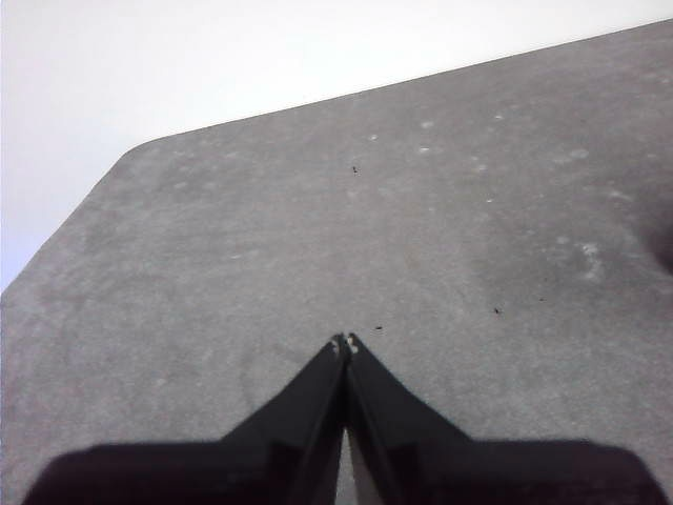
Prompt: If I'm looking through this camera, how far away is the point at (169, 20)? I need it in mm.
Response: Approximately 659 millimetres.

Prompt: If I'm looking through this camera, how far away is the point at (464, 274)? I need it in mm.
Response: Approximately 328 millimetres.

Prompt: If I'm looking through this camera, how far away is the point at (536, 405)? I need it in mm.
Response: Approximately 236 millimetres.

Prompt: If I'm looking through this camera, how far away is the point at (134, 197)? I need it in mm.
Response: Approximately 579 millimetres.

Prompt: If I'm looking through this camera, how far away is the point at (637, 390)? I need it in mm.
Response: Approximately 230 millimetres.

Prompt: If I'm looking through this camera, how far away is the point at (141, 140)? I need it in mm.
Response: Approximately 748 millimetres.

